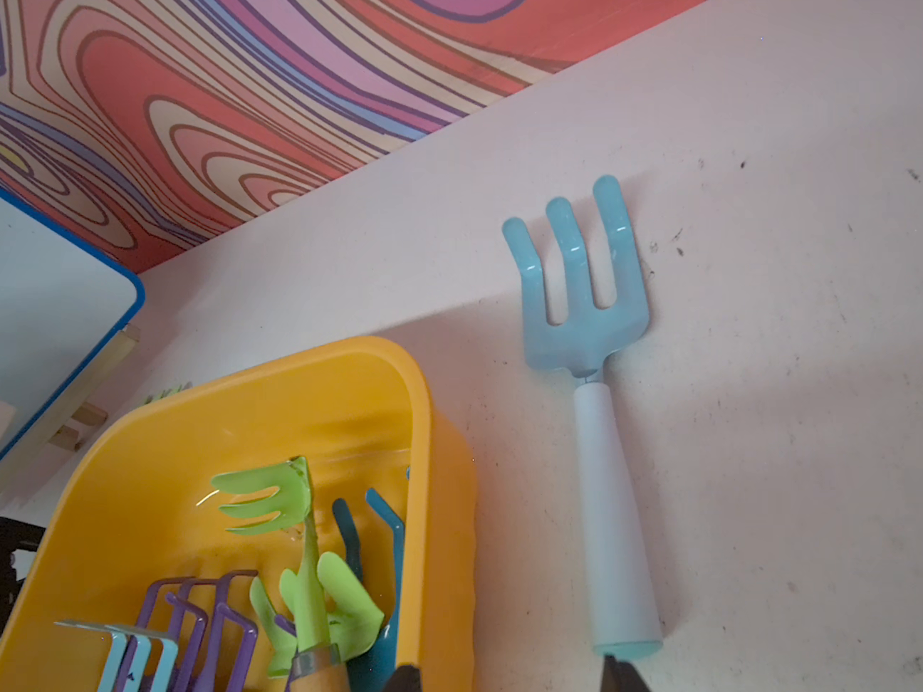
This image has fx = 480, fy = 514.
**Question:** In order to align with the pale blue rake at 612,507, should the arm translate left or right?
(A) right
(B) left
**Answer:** A

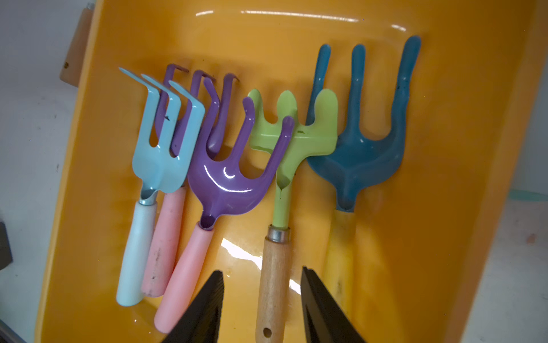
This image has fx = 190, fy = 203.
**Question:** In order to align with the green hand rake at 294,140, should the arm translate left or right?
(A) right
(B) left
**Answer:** A

